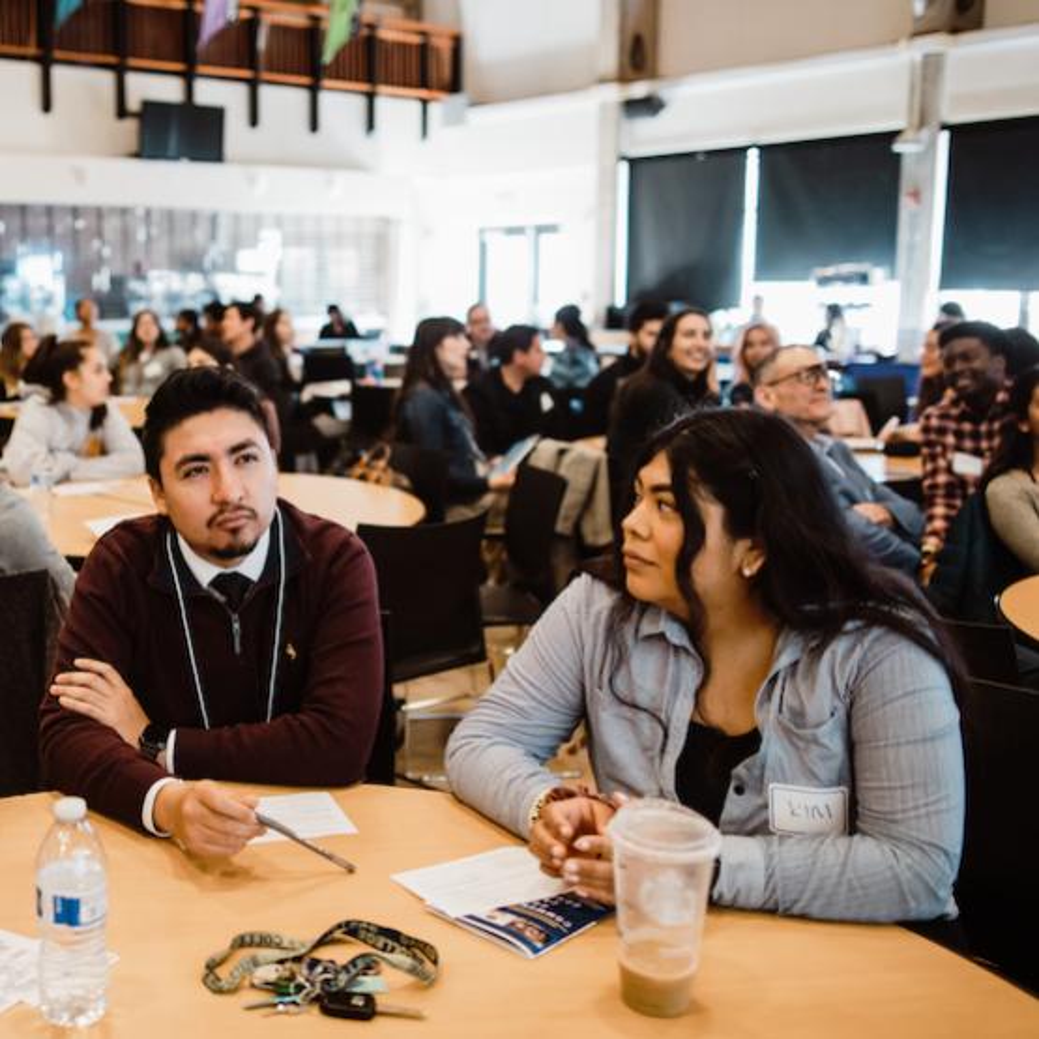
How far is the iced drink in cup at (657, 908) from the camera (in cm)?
135.6
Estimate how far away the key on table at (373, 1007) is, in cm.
135.7
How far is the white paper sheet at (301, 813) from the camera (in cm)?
190.2
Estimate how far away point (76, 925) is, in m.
1.330
